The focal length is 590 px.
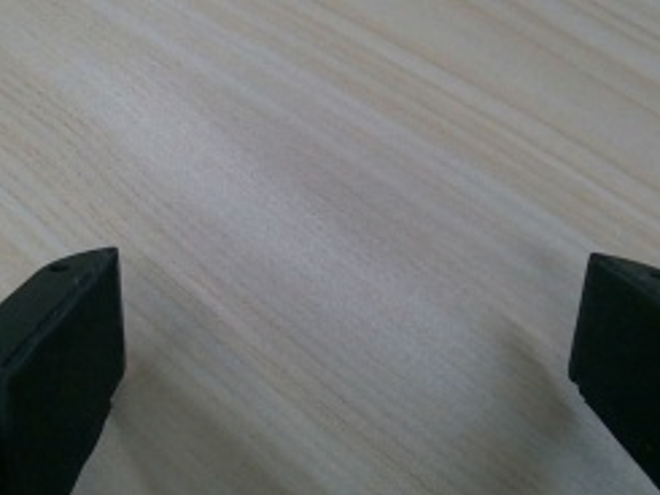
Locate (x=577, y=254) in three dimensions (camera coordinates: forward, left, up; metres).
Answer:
(0.122, -0.050, -0.001)

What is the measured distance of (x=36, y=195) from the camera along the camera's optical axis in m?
0.11

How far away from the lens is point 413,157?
12.7 centimetres

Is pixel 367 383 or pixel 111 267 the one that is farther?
pixel 367 383

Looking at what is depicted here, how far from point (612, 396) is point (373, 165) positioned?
0.07m

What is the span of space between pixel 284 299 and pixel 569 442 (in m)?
0.06

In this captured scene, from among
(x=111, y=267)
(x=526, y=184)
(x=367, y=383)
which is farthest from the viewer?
(x=526, y=184)

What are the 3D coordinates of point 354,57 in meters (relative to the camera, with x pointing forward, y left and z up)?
(0.136, -0.005, 0.044)

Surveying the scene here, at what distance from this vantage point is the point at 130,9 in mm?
136

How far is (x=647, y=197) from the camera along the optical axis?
129mm

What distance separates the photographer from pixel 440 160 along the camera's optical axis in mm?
128

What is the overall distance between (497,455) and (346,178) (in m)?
0.06

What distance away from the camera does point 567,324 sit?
11.6 cm

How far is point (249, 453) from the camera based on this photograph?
100mm

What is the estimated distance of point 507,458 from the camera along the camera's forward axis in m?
0.10

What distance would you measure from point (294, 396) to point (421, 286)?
0.03 meters

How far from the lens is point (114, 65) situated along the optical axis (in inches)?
5.07

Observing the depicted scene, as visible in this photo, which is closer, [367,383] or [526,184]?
[367,383]

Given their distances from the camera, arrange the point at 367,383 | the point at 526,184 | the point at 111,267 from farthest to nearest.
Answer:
the point at 526,184, the point at 367,383, the point at 111,267

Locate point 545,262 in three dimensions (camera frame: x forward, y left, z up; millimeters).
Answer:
(120, -43, -3)

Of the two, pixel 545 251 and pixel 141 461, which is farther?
pixel 545 251

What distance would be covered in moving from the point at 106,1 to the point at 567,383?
0.430 feet

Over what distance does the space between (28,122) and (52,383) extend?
0.248ft
